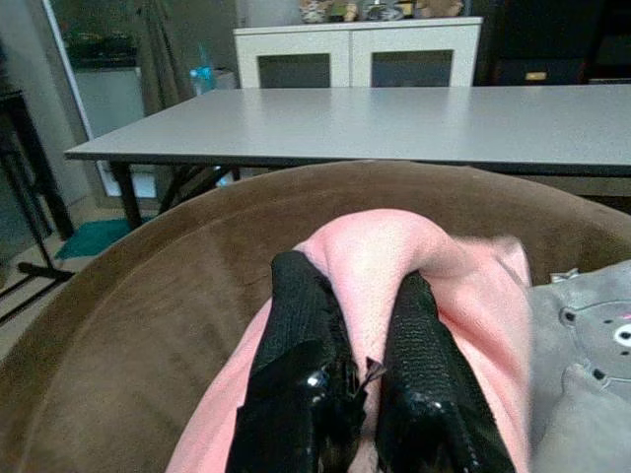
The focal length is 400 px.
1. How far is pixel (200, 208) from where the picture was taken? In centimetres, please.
53.7 centimeters.
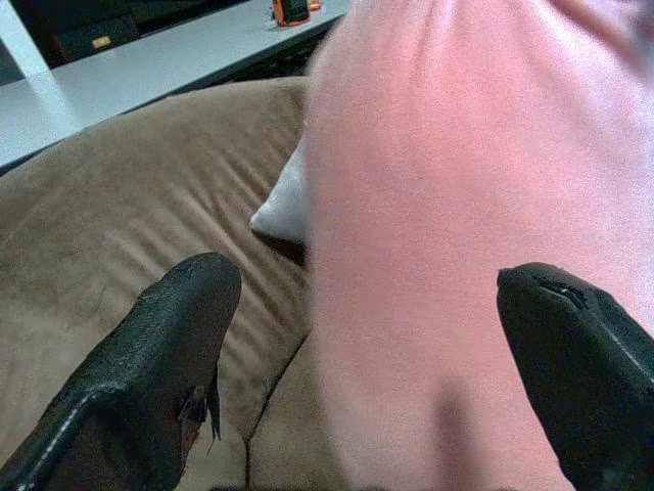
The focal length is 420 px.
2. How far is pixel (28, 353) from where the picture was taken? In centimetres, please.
33.4 centimeters.
